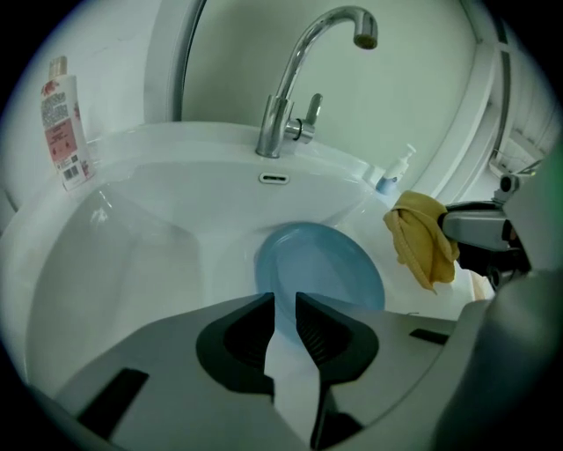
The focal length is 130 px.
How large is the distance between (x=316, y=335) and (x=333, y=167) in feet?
1.146

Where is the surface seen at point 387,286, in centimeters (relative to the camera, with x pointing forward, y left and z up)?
(27.0, -26.3, -15.1)

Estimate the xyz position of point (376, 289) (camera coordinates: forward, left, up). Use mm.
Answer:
(225, -191, -128)

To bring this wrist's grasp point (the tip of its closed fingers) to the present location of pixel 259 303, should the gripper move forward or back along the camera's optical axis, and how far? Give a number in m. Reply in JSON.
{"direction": "back", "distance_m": 0.028}

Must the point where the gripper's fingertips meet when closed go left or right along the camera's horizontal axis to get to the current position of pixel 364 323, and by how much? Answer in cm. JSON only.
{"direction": "right", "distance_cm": 3.2}

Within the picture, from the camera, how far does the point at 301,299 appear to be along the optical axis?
0.094m

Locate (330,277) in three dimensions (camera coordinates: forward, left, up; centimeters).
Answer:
(24.9, -9.4, -10.2)

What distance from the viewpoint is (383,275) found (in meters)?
0.291

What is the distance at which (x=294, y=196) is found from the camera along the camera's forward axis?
10.20 inches

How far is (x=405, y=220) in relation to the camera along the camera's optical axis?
4.32 inches

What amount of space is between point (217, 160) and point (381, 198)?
413 millimetres

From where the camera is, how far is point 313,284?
235mm

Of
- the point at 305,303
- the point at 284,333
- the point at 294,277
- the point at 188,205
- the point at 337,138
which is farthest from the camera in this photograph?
the point at 337,138

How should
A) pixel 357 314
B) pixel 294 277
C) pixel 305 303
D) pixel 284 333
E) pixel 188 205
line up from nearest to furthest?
pixel 357 314 < pixel 305 303 < pixel 284 333 < pixel 188 205 < pixel 294 277

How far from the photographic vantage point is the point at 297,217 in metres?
0.293

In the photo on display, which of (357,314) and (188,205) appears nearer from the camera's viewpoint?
(357,314)

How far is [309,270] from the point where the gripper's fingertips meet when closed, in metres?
0.149

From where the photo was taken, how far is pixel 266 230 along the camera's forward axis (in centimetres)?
27.7

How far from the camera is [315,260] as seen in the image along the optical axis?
0.874 feet

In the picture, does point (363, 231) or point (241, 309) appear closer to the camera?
point (241, 309)

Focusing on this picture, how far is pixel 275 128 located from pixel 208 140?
0.130m

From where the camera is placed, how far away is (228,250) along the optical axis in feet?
0.755

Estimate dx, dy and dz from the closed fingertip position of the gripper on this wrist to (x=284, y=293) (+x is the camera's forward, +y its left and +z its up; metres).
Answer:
(0.103, 0.006, -0.060)

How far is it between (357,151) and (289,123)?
388 millimetres

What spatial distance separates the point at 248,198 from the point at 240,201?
0.57 inches

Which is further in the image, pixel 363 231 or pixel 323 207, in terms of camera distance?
pixel 363 231

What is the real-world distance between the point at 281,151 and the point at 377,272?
1.104ft
